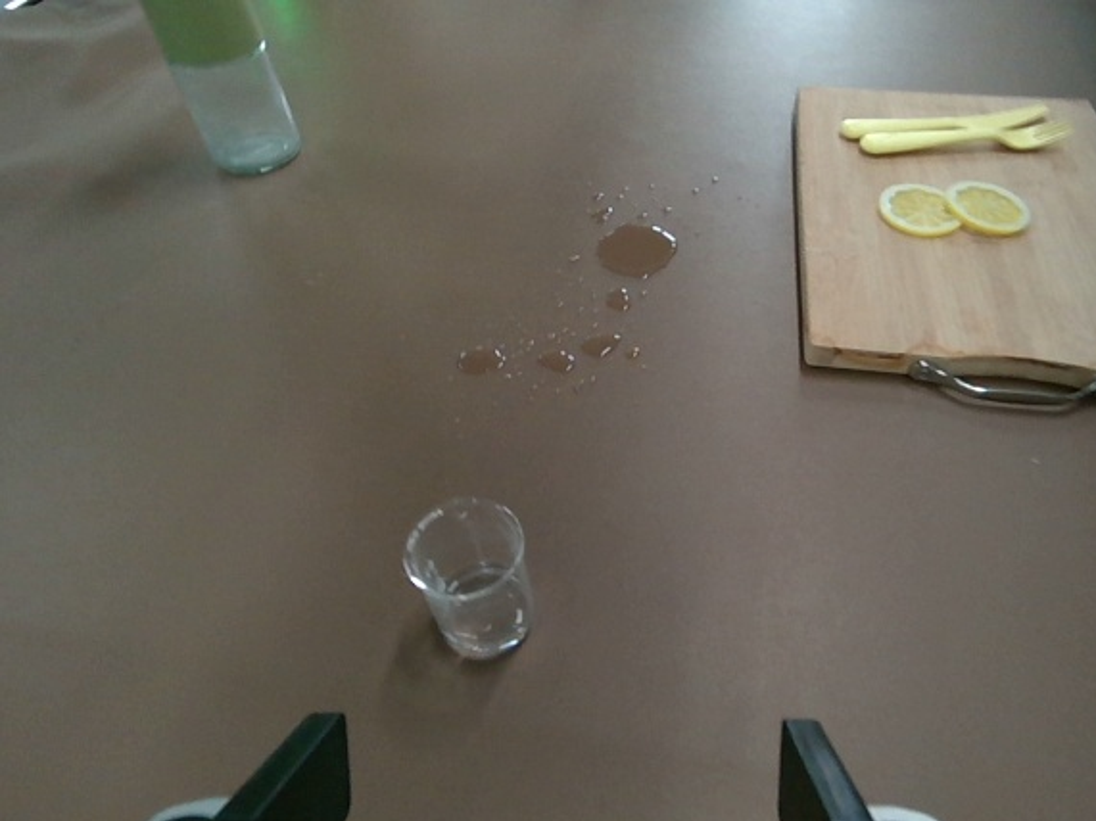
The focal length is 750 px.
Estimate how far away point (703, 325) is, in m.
0.472
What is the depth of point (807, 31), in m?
0.747
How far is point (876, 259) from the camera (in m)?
0.479
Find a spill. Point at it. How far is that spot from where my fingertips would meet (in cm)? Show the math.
Where the fingertips would meet: pixel (570, 734), depth ~ 16.4 cm
Spill: pixel (634, 250), depth ~ 52.2 cm
Ahead = object depth - fingertip depth = 52.2 - 16.4 = 35.8 cm
Right of the fingertips ~ 2.2 cm
Down from the fingertips ~ -21.0 cm
Distance = sqrt(ahead**2 + right**2 + down**2) = sqrt(35.8**2 + 2.2**2 + (-21.0)**2) = 41.6 cm
